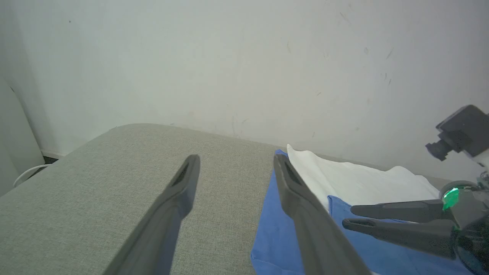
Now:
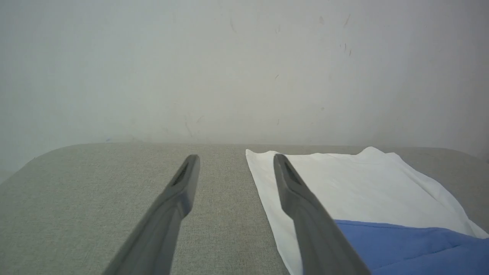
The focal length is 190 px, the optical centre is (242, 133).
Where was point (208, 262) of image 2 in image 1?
[254, 212]
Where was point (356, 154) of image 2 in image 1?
[385, 171]
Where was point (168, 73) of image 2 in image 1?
[229, 78]
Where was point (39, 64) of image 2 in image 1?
[133, 57]
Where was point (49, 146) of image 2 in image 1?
[120, 122]
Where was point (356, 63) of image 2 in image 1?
[395, 91]
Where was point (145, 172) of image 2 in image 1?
[205, 149]
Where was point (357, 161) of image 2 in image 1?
[385, 176]
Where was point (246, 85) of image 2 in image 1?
[291, 97]
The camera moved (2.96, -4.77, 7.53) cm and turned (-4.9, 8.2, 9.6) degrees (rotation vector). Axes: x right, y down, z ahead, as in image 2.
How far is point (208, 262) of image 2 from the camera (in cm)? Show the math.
Same point in image 1: (254, 212)
Lens distortion: small
Corrected for the turn = (254, 212) rotated by (4.9, -8.2, -9.6) degrees = (238, 193)
Parallax in y = 193 − 262 = -69 px
Pixels from centre = 193 − 133 = 60 px
Depth = (focal length × move down − pixels from centre × move ahead) / parallax = (190 × (-4.77) − 60 × 7.53) / (-69) = (-906.3 − 451.8) / (-69) = -1358.1 / (-69) = 19.7 cm
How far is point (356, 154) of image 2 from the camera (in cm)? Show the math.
Same point in image 1: (385, 171)
Lens distortion: small
Corrected for the turn = (385, 171) rotated by (4.9, -8.2, -9.6) degrees = (348, 132)
Parallax in y = 132 − 154 = -22 px
Pixels from centre = 132 − 133 = -1 px
Depth = (focal length × move down − pixels from centre × move ahead) / parallax = (190 × (-4.77) − (-1) × 7.53) / (-22) = (-906.3 − (-7.53)) / (-22) = -898.77 / (-22) = 40.9 cm
